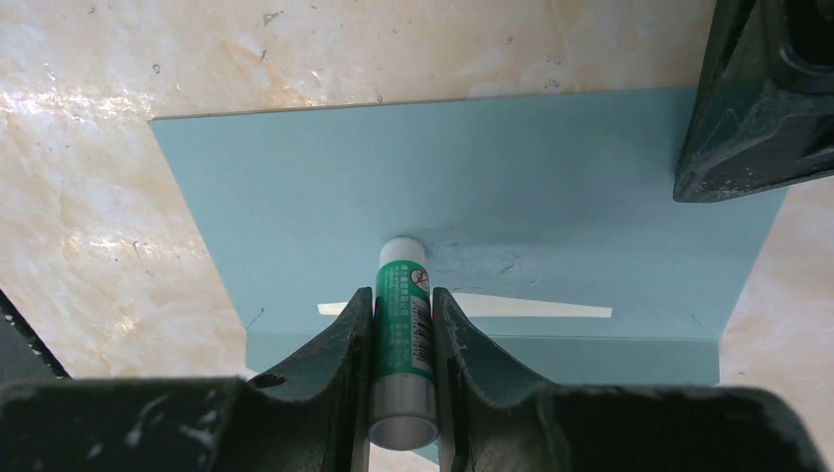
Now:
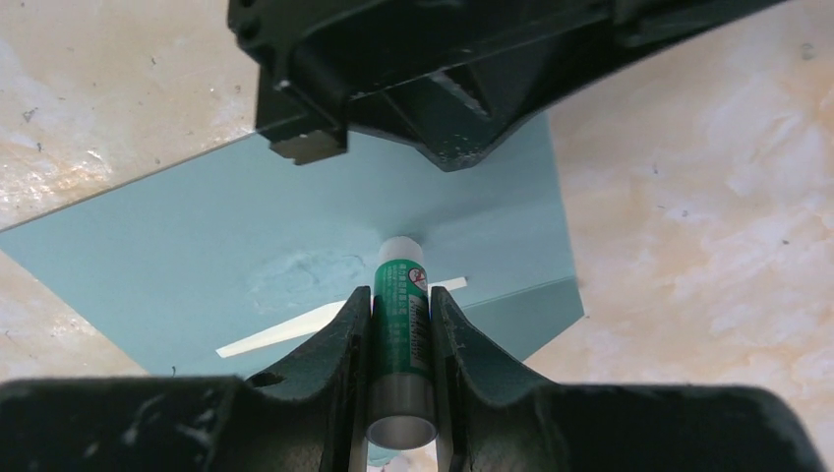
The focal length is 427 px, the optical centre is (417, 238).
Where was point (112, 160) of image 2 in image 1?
[332, 87]
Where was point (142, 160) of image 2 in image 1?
[364, 94]
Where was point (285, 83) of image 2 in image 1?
moved
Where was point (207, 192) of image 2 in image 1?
[416, 145]
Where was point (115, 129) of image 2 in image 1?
[353, 53]
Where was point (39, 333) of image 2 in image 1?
[166, 251]
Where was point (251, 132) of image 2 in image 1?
[497, 91]
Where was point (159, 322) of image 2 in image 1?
[295, 269]
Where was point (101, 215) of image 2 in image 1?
[291, 143]
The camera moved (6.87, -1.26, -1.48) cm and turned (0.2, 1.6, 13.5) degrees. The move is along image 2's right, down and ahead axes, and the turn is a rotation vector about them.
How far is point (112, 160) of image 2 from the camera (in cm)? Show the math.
In image 1: (332, 87)
Lens distortion: small
With the camera's turn undone = (332, 87) rotated by (-0.2, -1.6, -13.5) degrees = (287, 113)
Parallax in x = 287 - 112 = 175 px
Pixels from centre = 287 - 417 = -130 px
Depth = (focal length * move right - pixels from centre * move ahead) / parallax = (427 * 6.87 - (-130) * (-1.48)) / 175 = (2933.49 - 192.4) / 175 = 2741.09 / 175 = 15.7 cm
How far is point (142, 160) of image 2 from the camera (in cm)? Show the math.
In image 1: (364, 94)
Lens distortion: small
With the camera's turn undone = (364, 94) rotated by (-0.2, -1.6, -13.5) degrees = (320, 113)
Parallax in x = 320 - 142 = 178 px
Pixels from centre = 320 - 417 = -97 px
Depth = (focal length * move right - pixels from centre * move ahead) / parallax = (427 * 6.87 - (-97) * (-1.48)) / 178 = (2933.49 - 143.56) / 178 = 2789.93 / 178 = 15.7 cm
